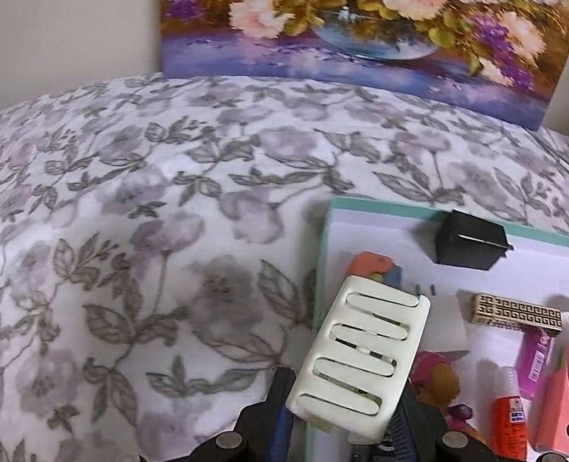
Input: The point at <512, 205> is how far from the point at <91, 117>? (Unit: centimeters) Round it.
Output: 57 centimeters.
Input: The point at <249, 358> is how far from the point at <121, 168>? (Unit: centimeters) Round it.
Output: 26 centimeters.
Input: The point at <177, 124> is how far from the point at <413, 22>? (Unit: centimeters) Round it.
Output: 33 centimeters.
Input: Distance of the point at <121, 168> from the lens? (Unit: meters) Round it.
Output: 0.35 meters.
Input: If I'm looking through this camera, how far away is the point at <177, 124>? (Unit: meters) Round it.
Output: 0.39 meters.
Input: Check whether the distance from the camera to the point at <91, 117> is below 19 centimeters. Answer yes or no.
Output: No.
